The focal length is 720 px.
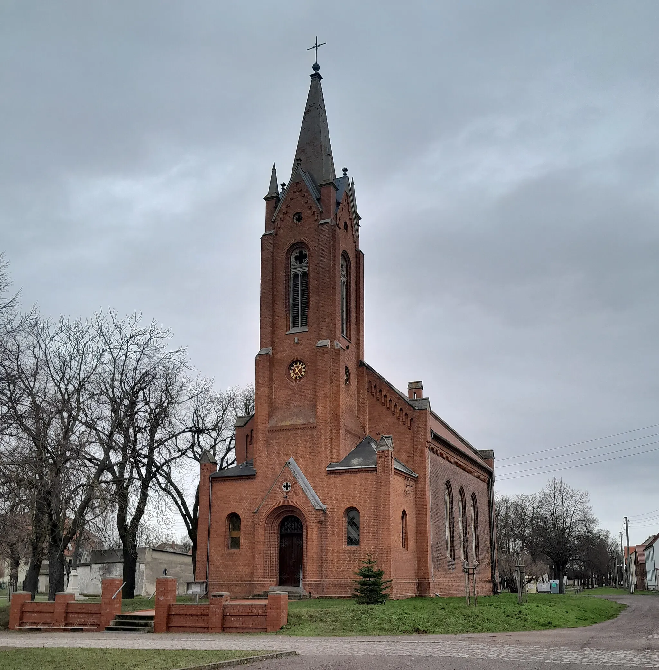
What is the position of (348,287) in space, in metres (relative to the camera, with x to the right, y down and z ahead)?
(1.06, -2.62, 39.78)

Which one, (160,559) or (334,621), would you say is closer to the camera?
(334,621)

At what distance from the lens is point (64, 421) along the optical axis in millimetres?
29781

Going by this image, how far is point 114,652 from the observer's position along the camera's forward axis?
16.1 meters

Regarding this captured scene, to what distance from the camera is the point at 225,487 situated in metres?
35.9

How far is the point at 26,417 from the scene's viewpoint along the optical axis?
65.7ft

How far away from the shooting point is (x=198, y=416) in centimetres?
4653

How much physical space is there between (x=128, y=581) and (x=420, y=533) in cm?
1595

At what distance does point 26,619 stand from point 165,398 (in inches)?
652

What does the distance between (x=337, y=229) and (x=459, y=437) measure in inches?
800

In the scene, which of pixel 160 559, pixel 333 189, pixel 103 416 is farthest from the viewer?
pixel 160 559

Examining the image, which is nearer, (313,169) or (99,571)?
(313,169)

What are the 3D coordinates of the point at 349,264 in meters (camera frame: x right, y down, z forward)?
(1.14, -3.96, 40.16)

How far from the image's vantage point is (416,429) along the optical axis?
37.1 m

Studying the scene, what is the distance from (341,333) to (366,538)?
11.0 metres

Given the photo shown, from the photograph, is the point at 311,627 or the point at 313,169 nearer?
the point at 311,627

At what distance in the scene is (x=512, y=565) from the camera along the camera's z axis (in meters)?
70.9

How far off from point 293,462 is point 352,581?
6.22 m

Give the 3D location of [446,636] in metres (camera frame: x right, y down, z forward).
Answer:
(3.38, 8.70, 20.73)

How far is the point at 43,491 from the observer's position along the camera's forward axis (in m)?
21.8

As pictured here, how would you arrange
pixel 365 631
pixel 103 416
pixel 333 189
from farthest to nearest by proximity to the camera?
pixel 333 189 → pixel 103 416 → pixel 365 631

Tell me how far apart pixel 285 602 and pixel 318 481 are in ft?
39.0

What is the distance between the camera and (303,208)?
38906 millimetres
